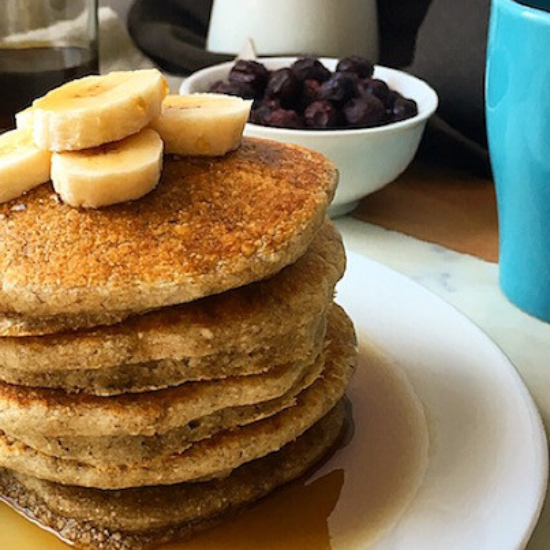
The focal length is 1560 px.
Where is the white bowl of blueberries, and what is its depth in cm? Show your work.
Location: (330, 112)
Opposite edges: (189, 77), (421, 139)
Size in pixels = sqrt((421 - 189)^2 + (139 - 77)^2) = 240 px
Actual size: about 9.3 cm
Depth = focal length * actual size / size in pixels = 1560 * 9.3 / 240 = 60.5 cm
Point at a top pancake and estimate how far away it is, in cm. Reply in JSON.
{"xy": [124, 239], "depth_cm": 40.3}
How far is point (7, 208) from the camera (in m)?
0.424
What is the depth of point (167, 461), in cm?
41.0
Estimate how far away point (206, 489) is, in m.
0.423
